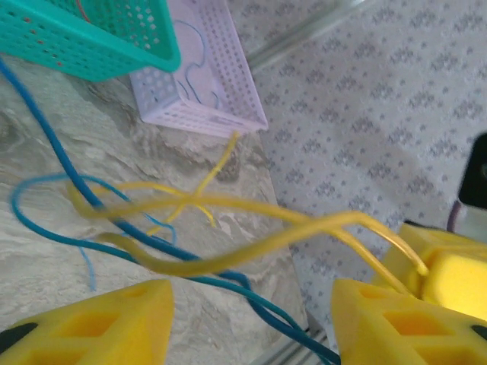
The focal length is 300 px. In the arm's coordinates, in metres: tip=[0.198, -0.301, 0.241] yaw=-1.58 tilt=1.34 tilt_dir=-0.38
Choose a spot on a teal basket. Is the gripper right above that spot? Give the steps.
Teal basket: at (119, 20)
Where the gripper would land: left of the image
Error right in the image ≈ -0.041 m, ignoring height (the point only appears right of the landing spot because of the viewpoint)
Error up in the image ≈ 0.354 m
Image right, in the arm's axes = (cos(yaw), sin(yaw)) = (cos(-1.58), sin(-1.58)) = (-0.009, -1.000)
Image up, in the arm's axes = (-sin(yaw), cos(yaw)) = (1.000, -0.009)
Move = error right * image right + error up * image up = -0.041 * (-0.009, -1.000) + 0.354 * (1.000, -0.009) = (0.354, 0.038) m
Target = tip + move = (0.198, -0.301) + (0.354, 0.038) = (0.552, -0.263) m
Length of the move = sqrt(0.354^2 + 0.038^2) = 0.356 m
Lined up (within 0.02 m)? 0.356 >= 0.02, so no
